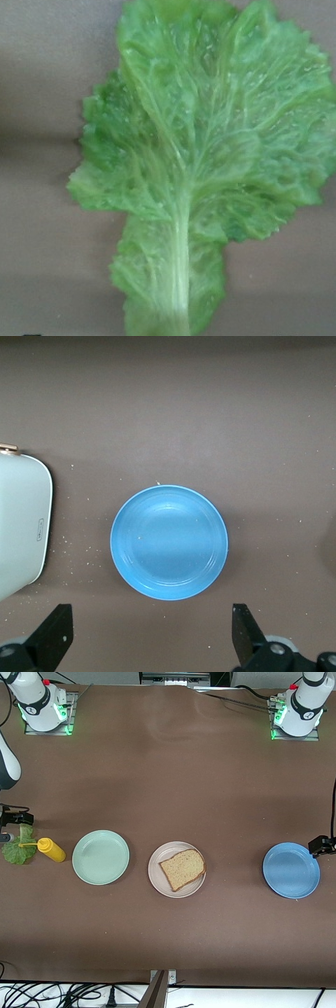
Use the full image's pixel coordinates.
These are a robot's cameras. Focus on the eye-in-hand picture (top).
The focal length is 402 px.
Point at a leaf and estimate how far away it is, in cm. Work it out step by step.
Pixel: (209, 168)
Edge pixels: (111, 281), (277, 16)
Size in the image = sqrt((277 - 111)^2 + (281 - 16)^2) = 313 px
Real size ≈ 13.9 cm
Depth = focal length * real size / size in the image = 402 * 13.9 / 313 = 17.9 cm
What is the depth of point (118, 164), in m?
0.180
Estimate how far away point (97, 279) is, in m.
0.207
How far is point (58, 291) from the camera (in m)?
0.209
